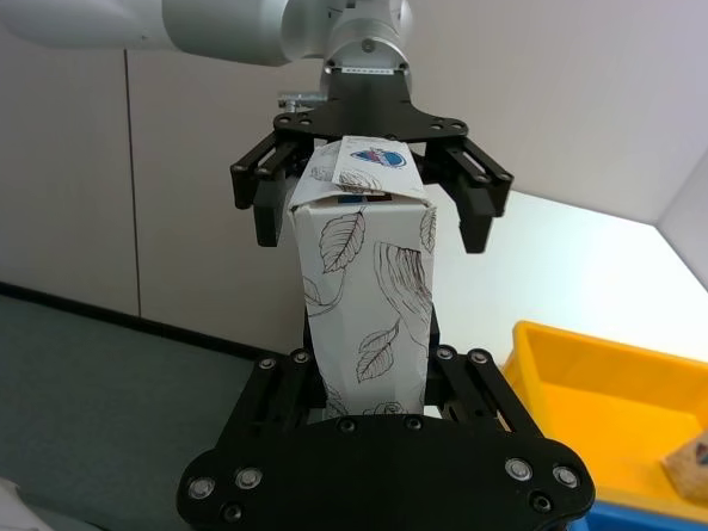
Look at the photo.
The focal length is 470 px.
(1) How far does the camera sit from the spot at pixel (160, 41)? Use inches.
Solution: Roughly 16.6in
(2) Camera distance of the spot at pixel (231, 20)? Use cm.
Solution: Roughly 37.9cm
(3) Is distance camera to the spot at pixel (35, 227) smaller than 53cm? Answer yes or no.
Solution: No
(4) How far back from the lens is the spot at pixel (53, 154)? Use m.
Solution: Roughly 1.067m
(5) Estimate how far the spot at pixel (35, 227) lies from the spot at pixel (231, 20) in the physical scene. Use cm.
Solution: Roughly 110.5cm
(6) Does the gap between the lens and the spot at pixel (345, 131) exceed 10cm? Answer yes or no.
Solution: Yes
